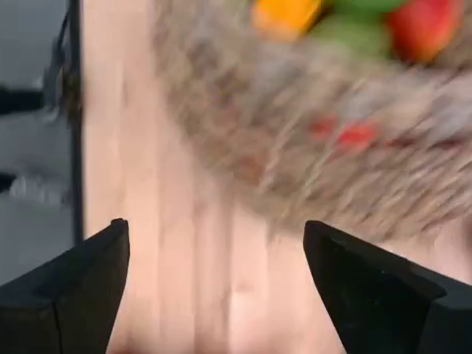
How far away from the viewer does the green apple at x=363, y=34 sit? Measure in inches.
11 inches.

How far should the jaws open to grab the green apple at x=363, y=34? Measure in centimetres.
3 centimetres.

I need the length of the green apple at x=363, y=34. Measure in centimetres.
8 centimetres.

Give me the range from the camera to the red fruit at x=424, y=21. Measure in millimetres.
283 millimetres.

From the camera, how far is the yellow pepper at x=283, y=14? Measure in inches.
12 inches.

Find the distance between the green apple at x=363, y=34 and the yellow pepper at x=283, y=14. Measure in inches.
3 inches.

